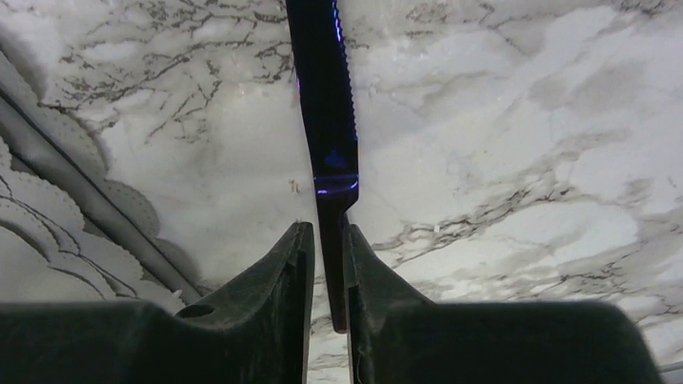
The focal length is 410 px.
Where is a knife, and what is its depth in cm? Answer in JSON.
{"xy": [315, 33], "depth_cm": 13.6}
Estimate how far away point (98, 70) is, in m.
0.143
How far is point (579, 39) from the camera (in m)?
0.145
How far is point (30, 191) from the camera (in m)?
0.156
